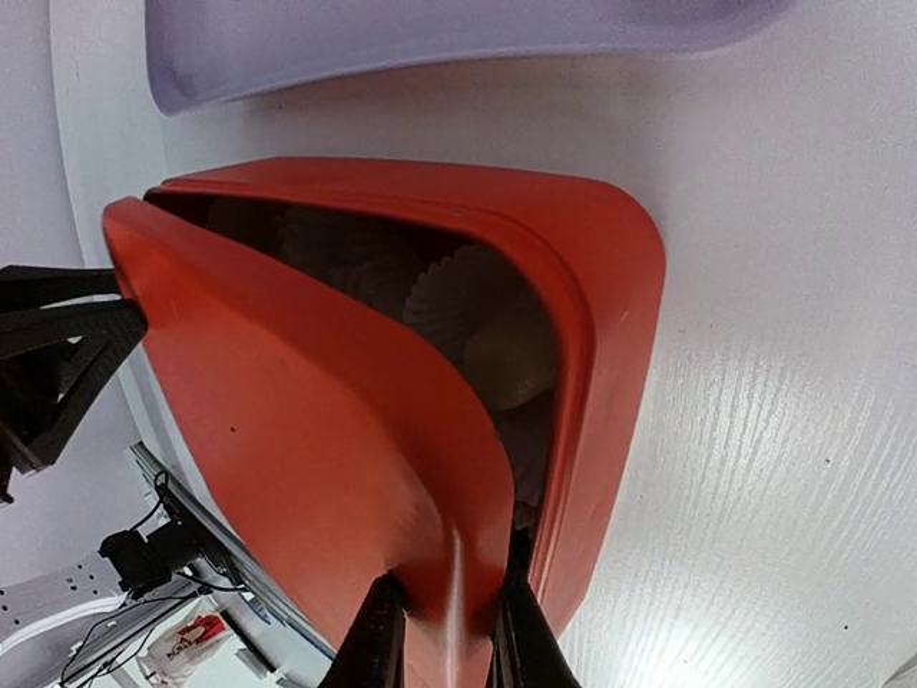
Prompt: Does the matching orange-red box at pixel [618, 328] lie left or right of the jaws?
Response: Right

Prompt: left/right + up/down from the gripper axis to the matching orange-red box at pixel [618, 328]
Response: 3.4 cm right, then 5.0 cm up

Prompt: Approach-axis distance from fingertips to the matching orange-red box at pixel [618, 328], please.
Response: Approx. 2.2 cm

